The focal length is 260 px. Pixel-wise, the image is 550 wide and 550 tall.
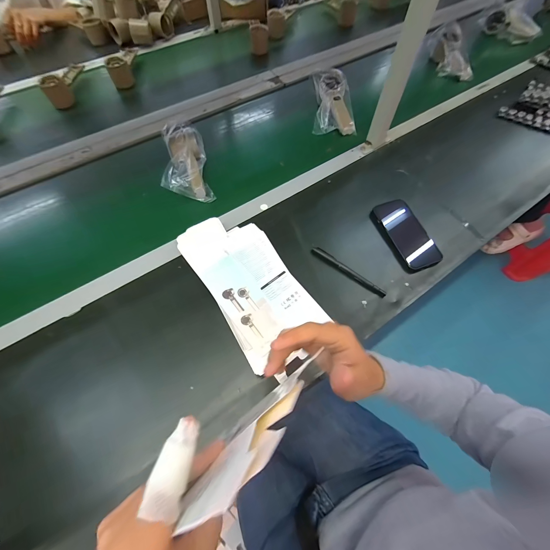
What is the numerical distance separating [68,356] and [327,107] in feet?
2.40

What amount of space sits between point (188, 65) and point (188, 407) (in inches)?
43.47

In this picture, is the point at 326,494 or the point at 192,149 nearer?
the point at 326,494

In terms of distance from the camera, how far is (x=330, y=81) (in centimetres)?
63.9

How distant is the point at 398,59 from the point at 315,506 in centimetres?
75.4

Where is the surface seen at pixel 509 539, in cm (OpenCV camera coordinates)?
(16.1, 18.1, 17.8)

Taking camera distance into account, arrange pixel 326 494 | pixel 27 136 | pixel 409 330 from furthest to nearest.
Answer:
pixel 409 330, pixel 27 136, pixel 326 494

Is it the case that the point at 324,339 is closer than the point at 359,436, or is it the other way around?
the point at 324,339

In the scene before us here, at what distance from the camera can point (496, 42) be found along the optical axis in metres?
0.90

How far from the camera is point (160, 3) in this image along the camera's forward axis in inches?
36.05

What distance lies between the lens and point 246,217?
20.17 inches

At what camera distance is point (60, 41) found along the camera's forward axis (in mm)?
865

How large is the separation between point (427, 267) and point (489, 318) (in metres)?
1.51

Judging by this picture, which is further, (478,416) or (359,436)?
(359,436)

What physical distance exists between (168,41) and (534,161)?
1.12 metres

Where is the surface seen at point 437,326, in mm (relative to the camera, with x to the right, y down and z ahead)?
(1036, 326, 1649)

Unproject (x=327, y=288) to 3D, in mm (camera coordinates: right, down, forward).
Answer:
(92, 23, 452)

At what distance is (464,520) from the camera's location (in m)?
0.21

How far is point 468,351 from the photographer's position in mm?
1690

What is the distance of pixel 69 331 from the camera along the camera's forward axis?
0.41 metres

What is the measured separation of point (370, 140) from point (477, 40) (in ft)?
2.69

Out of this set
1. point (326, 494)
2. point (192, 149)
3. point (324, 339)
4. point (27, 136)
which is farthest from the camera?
point (27, 136)

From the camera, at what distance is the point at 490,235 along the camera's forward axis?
1.682ft
